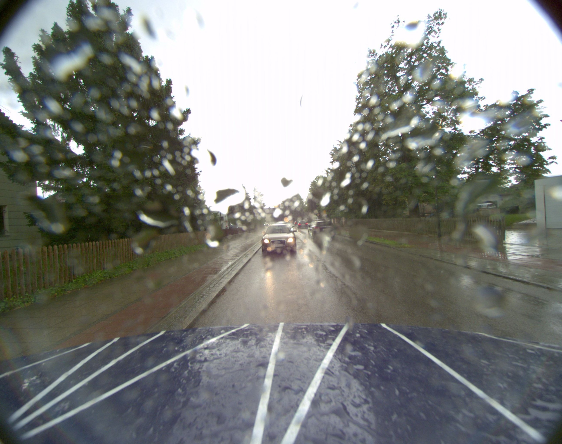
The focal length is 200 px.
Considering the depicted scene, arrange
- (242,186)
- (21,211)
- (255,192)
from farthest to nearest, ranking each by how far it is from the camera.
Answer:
(255,192)
(242,186)
(21,211)

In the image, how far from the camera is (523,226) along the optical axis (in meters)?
11.1

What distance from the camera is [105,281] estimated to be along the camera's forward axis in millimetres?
5434

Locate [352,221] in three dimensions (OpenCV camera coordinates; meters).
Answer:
(8.52, -0.37, 23.75)

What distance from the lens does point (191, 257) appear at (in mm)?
10138

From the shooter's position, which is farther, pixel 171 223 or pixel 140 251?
pixel 171 223

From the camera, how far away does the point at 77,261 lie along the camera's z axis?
191 inches

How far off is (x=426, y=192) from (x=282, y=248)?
1214cm

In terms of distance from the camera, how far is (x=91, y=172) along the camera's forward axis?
6480 millimetres

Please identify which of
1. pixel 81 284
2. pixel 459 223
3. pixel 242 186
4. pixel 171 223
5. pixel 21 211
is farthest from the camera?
pixel 242 186

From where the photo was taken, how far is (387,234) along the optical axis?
15628mm

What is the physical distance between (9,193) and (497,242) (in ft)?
62.8

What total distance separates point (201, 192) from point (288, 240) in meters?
8.05

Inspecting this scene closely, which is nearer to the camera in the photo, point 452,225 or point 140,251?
point 140,251

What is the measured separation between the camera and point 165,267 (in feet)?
26.4

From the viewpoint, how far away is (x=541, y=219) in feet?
33.0

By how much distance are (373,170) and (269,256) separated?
11465 millimetres

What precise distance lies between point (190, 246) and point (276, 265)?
572 cm

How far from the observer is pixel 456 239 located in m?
9.89

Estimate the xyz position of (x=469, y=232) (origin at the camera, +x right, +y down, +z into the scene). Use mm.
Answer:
(8701, 393, 9172)

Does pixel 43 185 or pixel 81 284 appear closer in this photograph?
pixel 81 284

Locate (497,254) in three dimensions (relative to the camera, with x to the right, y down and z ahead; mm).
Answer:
(8757, 1218, 8034)

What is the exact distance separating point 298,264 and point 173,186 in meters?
6.20
